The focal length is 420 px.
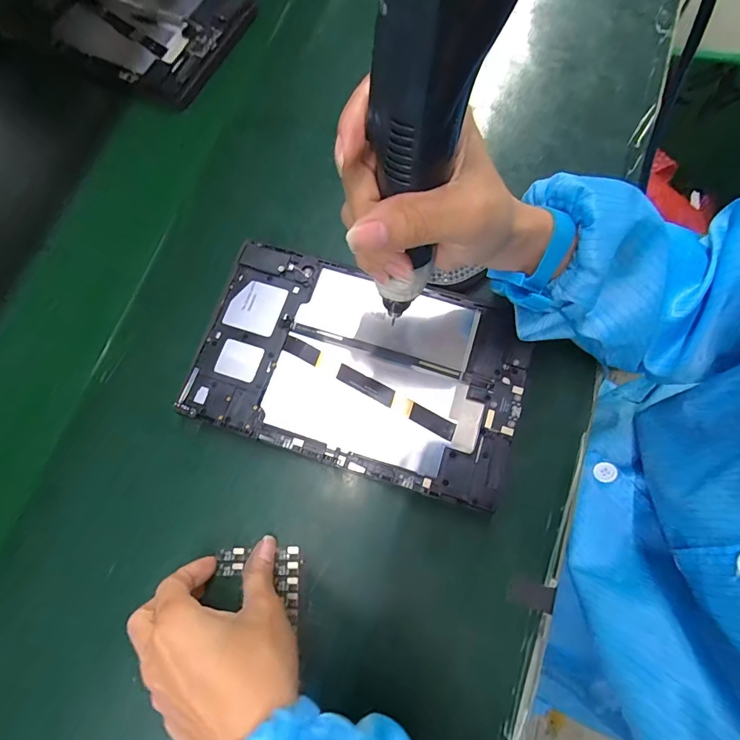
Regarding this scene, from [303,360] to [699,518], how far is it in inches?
11.05

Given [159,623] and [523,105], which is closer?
[159,623]

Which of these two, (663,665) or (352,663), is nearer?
(663,665)

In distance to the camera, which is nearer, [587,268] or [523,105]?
[587,268]

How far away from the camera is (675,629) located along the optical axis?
26.4cm

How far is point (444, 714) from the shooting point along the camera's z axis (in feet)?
0.899

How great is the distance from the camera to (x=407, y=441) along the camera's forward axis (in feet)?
0.986

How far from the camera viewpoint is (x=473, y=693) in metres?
0.279

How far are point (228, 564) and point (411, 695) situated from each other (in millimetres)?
153

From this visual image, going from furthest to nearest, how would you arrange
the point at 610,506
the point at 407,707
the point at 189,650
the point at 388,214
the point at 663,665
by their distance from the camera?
the point at 610,506, the point at 407,707, the point at 663,665, the point at 189,650, the point at 388,214

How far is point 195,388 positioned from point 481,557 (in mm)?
244

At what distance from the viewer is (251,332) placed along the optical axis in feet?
1.064

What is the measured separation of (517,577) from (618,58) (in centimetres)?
48.2

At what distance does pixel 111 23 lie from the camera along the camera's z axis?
43.2 centimetres

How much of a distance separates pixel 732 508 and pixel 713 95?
25.19 inches

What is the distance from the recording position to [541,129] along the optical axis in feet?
1.318

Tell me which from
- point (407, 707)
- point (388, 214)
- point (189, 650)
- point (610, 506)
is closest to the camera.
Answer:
point (388, 214)

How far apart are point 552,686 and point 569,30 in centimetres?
63.6

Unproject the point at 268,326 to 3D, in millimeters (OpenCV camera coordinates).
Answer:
(-79, -34, 325)

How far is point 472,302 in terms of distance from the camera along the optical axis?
0.327m

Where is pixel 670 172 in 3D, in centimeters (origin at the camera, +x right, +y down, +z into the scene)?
(45.6, -29.9, 63.1)

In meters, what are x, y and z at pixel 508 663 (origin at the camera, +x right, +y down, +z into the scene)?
(0.095, 0.200, 0.284)

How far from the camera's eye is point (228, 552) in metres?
0.304
